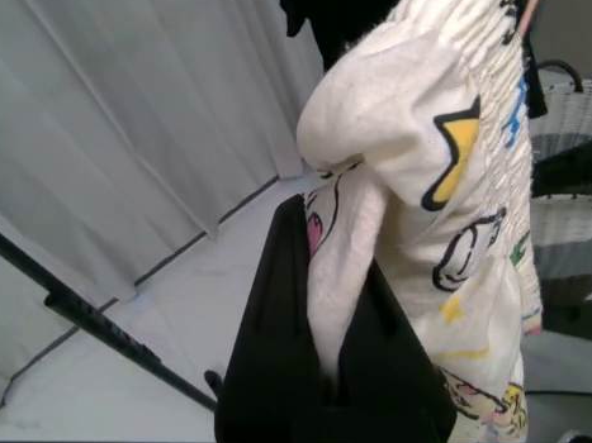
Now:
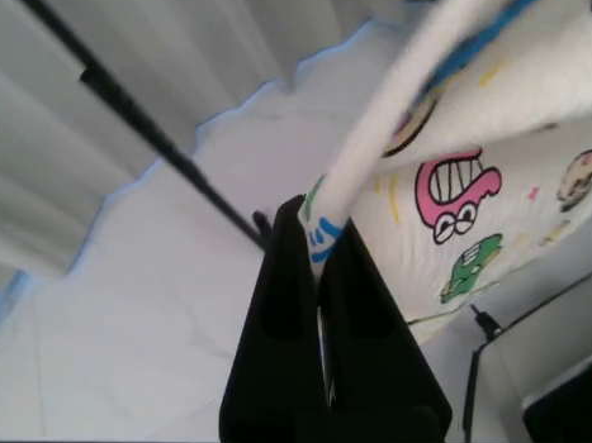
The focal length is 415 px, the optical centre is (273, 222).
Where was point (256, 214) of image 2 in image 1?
[208, 374]
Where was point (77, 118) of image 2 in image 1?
[20, 297]
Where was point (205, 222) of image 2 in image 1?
[156, 387]
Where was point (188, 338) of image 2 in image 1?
out of view
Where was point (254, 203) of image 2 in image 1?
[204, 361]
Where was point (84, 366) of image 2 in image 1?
out of view
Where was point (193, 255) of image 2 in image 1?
[145, 426]
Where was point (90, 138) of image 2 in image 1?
[32, 314]
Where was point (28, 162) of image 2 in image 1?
out of view
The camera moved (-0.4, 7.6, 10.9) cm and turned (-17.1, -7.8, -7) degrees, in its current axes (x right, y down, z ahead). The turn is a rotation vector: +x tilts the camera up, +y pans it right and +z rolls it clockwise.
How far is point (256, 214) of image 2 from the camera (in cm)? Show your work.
Match in image 1: (208, 374)
Lens distortion: small
Corrected for the turn = (208, 374) rotated by (17.1, 7.8, 7) degrees = (258, 238)
Disparity in y = 238 - 214 = 24 px
Pixels from centre = 238 - 222 = 16 px
Depth = (focal length · move down - pixels from centre · move ahead) / disparity = (415 · 7.6 - 16 · 10.9) / 24 = (3154 - 174.4) / 24 = 2979.6 / 24 = 124.1 cm
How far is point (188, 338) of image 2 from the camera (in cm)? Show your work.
Match in image 1: out of view, so can't triangulate
Estimated depth ≈ 115.3 cm
